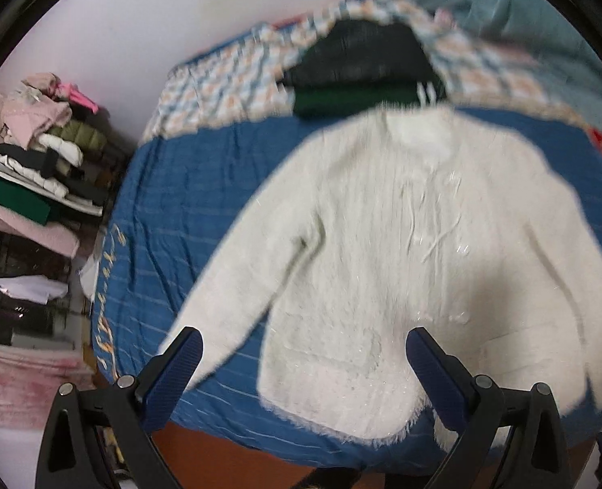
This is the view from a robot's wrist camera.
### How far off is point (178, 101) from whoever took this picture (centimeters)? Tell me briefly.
Point (178, 101) sits about 73 centimeters away.

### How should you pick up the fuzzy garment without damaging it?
Gently, without snagging the knit.

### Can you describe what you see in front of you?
I see a bed with a fuzzy, long-sleeved cream garment spread out on it, some folded dark fabric near the top, and shelves stacked with clothes on the left.

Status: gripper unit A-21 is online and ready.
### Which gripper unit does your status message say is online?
Gripper unit A-21 is online.

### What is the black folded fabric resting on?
It is on top of a dark green folded fabric.

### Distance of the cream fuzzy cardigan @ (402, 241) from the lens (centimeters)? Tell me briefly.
I'd estimate 32 centimeters.

